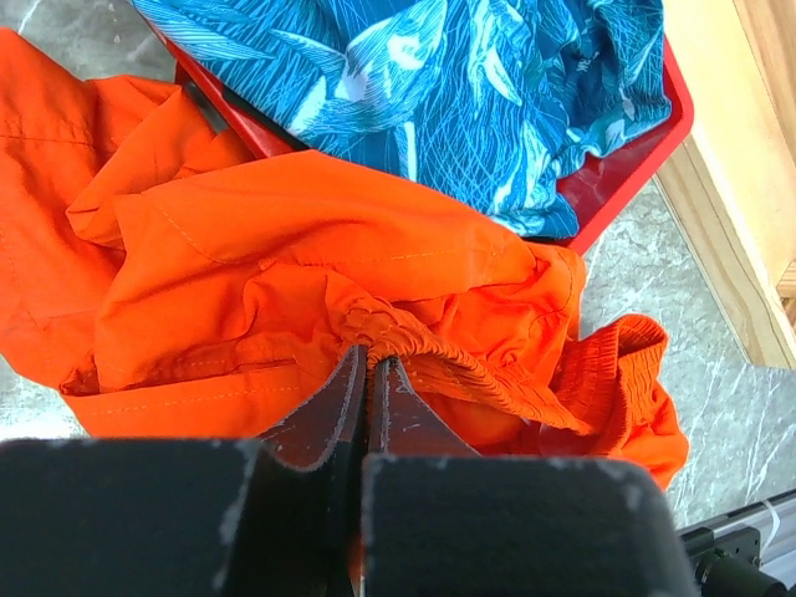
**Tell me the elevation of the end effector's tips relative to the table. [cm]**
about 16.7 cm

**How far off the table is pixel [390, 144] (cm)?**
about 11.3 cm

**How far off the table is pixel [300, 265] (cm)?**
about 12.5 cm

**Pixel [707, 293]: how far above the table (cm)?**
about 0.0 cm

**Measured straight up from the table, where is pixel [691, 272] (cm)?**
about 0.0 cm

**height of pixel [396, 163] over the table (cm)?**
about 10.9 cm

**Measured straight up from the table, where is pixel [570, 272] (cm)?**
about 10.9 cm

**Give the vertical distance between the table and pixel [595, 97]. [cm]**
about 4.3 cm

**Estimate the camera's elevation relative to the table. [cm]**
about 30.0 cm

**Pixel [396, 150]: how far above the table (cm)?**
about 11.2 cm

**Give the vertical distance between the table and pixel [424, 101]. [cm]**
about 12.4 cm

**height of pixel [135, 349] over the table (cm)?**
about 10.5 cm

